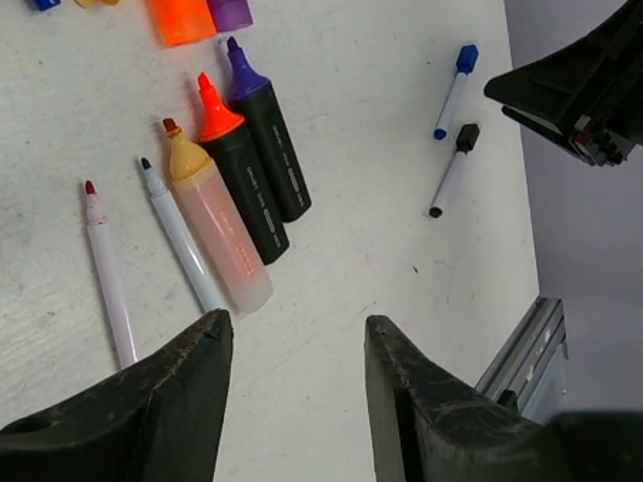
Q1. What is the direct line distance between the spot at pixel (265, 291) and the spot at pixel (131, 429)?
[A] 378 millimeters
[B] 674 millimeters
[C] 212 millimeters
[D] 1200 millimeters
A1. C

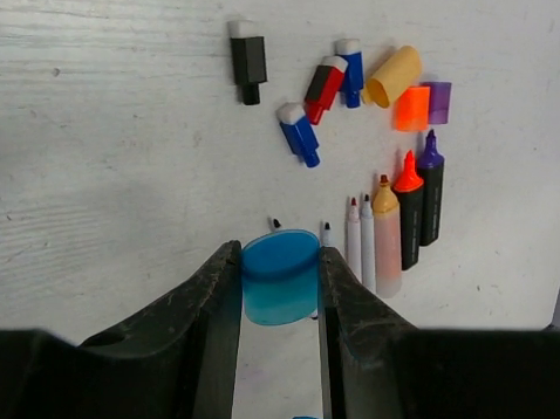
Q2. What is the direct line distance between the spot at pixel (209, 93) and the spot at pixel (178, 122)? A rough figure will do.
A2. 22 millimeters

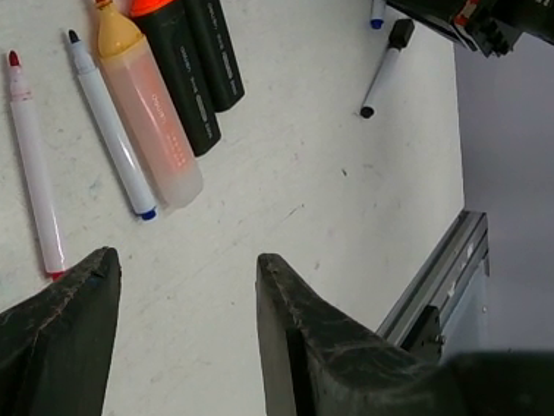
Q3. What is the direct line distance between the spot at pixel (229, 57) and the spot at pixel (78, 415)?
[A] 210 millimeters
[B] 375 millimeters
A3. A

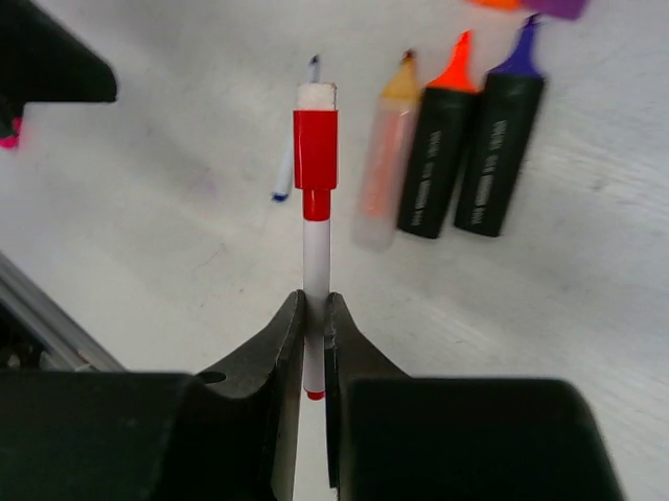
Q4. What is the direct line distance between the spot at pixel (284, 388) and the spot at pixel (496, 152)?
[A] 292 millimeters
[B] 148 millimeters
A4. B

